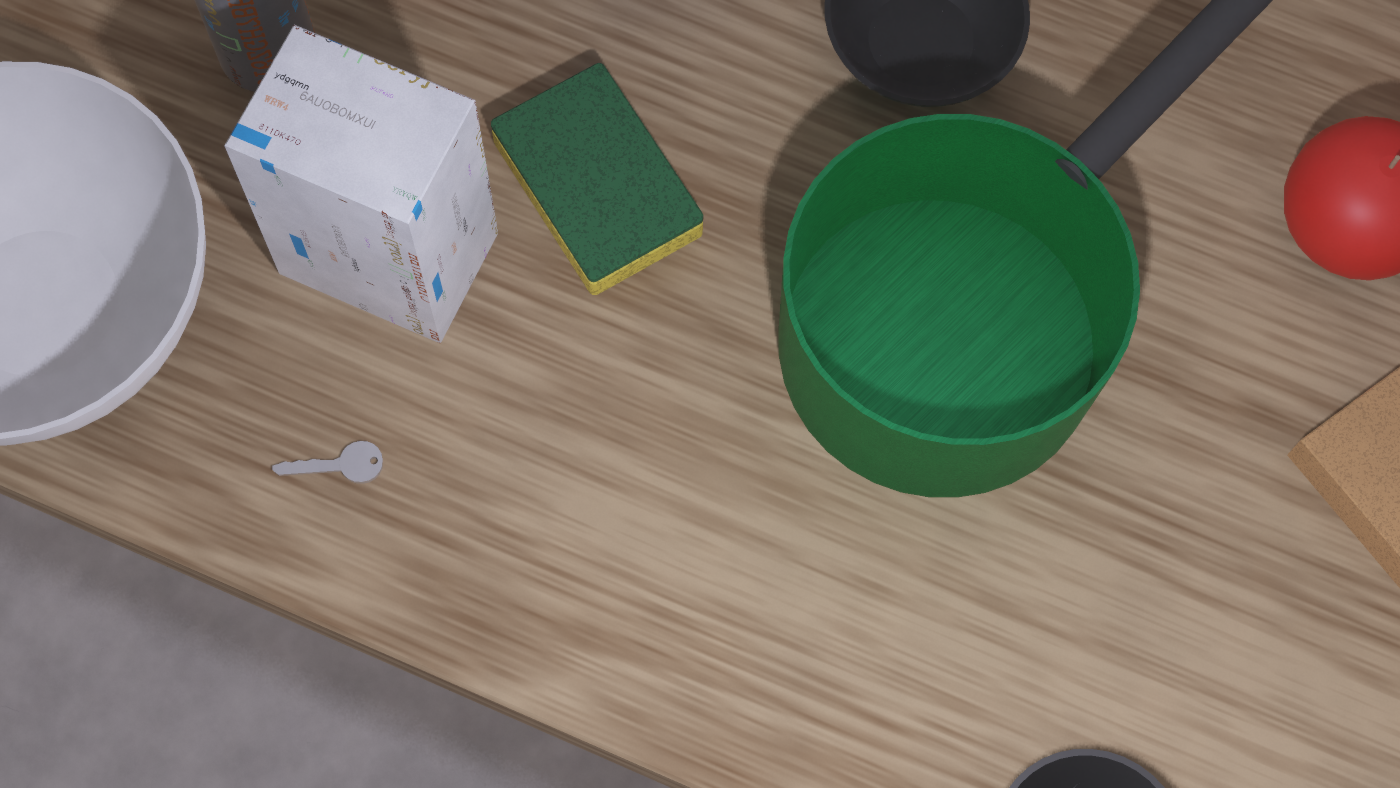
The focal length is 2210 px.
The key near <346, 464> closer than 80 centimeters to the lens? no
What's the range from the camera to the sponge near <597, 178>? Maybe 114.2 centimeters.
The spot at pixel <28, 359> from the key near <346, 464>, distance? That's roughly 17.3 centimeters.
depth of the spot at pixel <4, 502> Close to 206.4 centimeters.
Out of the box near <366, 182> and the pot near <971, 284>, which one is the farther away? The pot.
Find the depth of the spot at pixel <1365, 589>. The depth is 110.3 centimeters.
